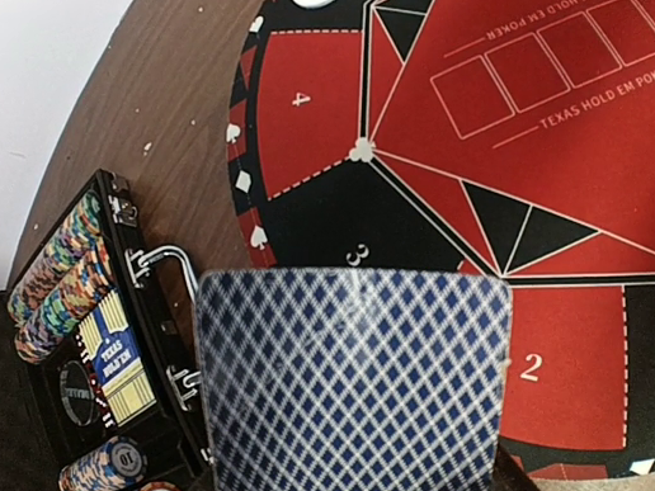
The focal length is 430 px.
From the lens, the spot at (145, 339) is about 277 millimetres away.
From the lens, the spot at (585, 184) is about 196 millimetres away.
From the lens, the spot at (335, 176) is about 260 millimetres away.
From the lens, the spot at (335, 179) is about 260 millimetres away.
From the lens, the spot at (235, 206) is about 291 millimetres away.
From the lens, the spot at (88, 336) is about 311 millimetres away.
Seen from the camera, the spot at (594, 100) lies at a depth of 197 millimetres.
